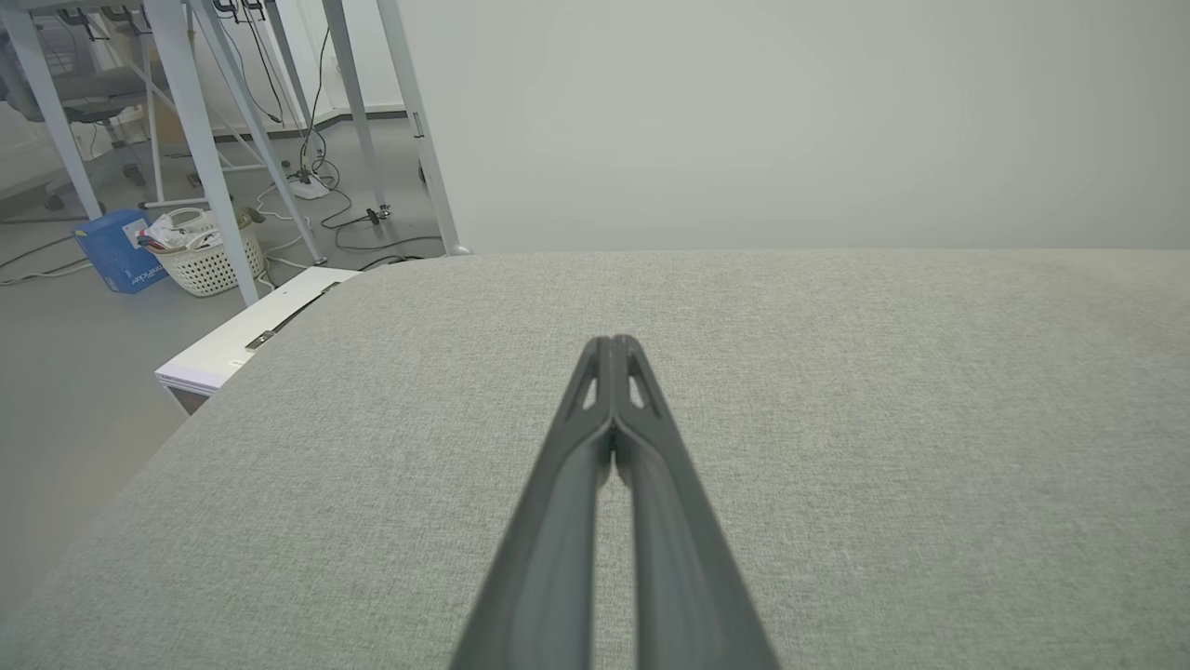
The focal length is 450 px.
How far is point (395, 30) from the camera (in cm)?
58.7
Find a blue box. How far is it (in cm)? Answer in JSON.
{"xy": [130, 268], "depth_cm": 126.2}
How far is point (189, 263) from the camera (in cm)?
116.1
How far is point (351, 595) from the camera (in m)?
0.21
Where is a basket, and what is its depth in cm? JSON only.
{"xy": [196, 266], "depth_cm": 117.1}
